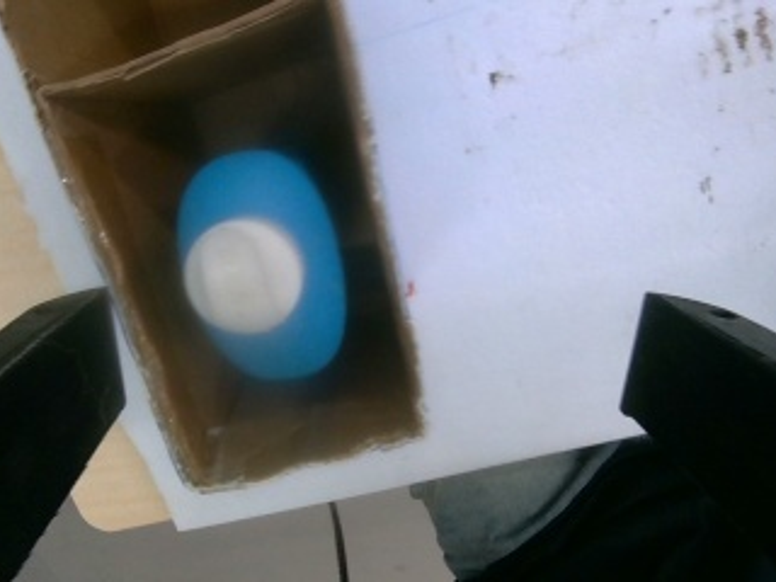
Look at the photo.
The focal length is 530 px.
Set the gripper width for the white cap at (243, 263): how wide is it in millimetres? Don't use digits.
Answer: thirty-two millimetres
